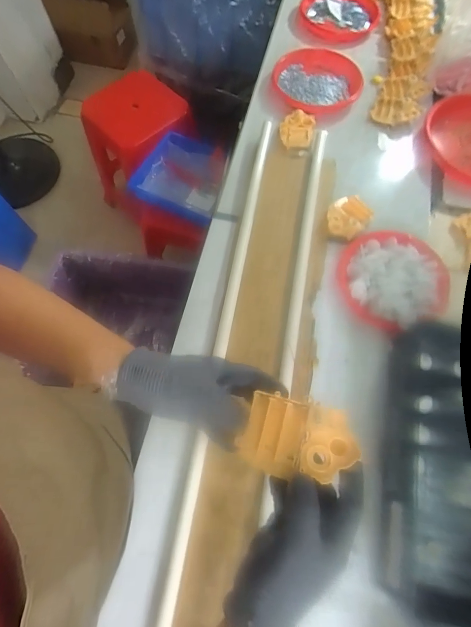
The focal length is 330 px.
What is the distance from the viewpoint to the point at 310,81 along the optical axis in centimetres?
79.2

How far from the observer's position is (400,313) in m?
0.539

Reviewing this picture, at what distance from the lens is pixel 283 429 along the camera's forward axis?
30.3 cm

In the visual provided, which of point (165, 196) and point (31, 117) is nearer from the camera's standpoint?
point (165, 196)

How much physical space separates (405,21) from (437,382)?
87.7 centimetres

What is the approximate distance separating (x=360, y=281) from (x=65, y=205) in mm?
1705

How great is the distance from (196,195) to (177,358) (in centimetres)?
80.3

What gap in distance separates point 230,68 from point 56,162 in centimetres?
118.4

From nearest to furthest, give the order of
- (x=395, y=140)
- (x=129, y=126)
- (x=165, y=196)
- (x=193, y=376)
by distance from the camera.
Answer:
(x=193, y=376) < (x=395, y=140) < (x=165, y=196) < (x=129, y=126)

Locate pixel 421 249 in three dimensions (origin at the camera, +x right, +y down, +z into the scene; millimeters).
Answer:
(324, -111, 578)

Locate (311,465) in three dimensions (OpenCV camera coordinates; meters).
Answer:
(0.066, 0.133, 0.290)

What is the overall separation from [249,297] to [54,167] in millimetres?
1888

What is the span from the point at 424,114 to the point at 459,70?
138mm

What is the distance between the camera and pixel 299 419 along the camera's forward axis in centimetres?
30.4

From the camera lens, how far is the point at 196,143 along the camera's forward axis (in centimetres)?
103.4

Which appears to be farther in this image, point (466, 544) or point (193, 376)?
point (466, 544)

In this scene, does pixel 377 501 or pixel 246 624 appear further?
pixel 377 501

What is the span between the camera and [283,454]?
0.984 ft

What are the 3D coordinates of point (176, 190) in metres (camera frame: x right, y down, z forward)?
(-0.181, -0.374, 1.010)

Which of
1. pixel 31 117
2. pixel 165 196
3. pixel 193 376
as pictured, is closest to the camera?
pixel 193 376

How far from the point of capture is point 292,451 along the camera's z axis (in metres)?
0.301

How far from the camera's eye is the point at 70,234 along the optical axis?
5.709 ft

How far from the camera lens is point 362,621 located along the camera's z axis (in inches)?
16.31
